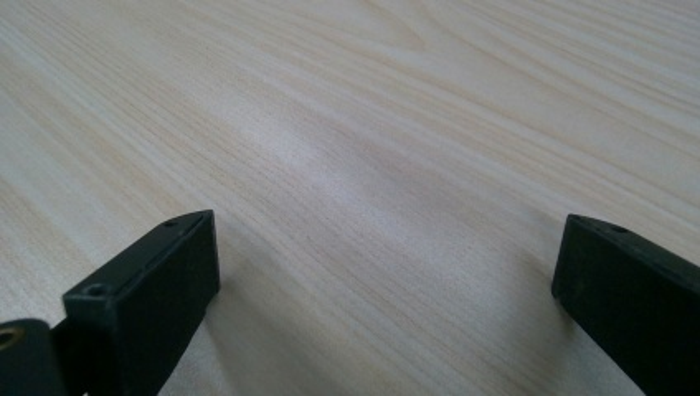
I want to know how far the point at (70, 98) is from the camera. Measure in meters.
0.129
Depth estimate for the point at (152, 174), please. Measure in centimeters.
11.4
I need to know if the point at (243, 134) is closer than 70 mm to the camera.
nope
